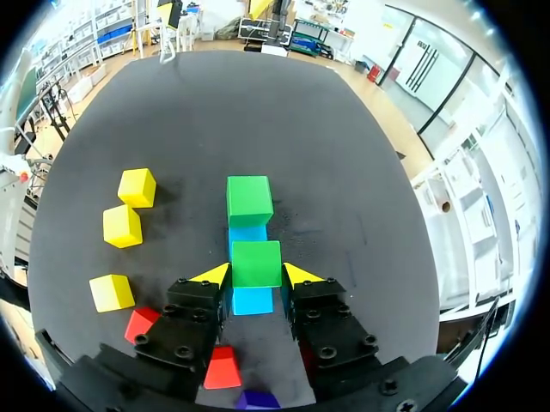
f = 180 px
(1) Which sideways nudge to the green cube near (256, 265) is the risky one with the yellow cube near (138, 184) nearby, left or right from the camera's view?
Solution: Left
(2) Which side of the yellow cube near (138, 184), right or left from the camera's view, is farther from the green cube near (256, 265) for a hand to reach in?
Solution: Left
(3) If a banner gradually covered the image from the top down, which of the green cube near (256, 265) or the yellow cube near (138, 184) would be hidden first?
Solution: The yellow cube
(4) Using the usual image convention with the origin at the top-left corner, which has a greater row index: the yellow cube near (138, 184) or the green cube near (256, 265)?
Solution: The green cube
